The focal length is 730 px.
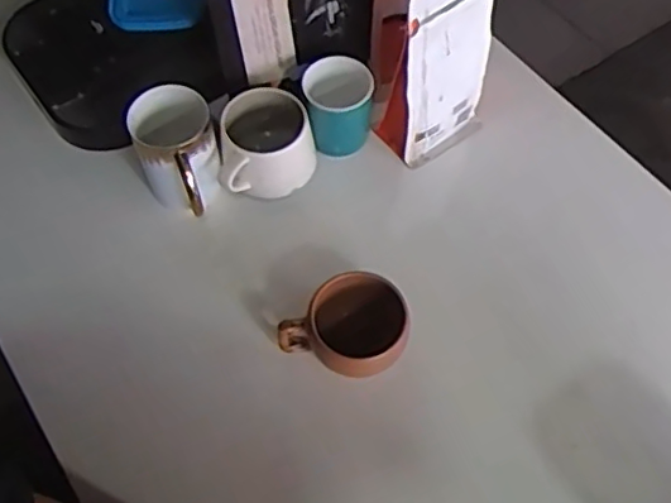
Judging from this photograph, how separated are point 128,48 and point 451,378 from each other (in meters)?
0.433

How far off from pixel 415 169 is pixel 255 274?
0.189 m

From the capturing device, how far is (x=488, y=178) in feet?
2.249

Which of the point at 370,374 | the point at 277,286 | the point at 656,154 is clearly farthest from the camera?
the point at 656,154

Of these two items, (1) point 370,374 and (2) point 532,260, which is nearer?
(1) point 370,374

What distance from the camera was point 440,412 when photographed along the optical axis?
0.572 metres

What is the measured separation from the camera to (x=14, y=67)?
737 mm

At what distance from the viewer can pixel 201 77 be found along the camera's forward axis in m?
0.678

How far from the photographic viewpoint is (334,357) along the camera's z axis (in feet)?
1.856

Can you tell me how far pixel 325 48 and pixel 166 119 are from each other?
163 mm

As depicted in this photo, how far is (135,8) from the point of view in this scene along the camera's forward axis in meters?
0.718

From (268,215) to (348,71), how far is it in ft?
0.490

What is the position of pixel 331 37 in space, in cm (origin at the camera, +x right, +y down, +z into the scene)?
(-0.4, -19.9, 67.7)

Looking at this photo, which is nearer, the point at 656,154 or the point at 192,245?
the point at 192,245

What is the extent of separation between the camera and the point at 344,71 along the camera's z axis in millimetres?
660

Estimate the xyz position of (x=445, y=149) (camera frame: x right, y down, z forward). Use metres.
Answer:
(0.107, -0.099, 0.707)

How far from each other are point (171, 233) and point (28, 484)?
248 mm

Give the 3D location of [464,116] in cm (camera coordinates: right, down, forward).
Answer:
(12.4, -12.9, 70.0)

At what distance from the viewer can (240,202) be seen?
0.666 m

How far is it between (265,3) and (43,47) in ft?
0.783

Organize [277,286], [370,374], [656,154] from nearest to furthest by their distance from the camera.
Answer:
[370,374], [277,286], [656,154]

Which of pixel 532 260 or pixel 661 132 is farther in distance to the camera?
pixel 661 132

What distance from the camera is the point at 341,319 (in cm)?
60.6
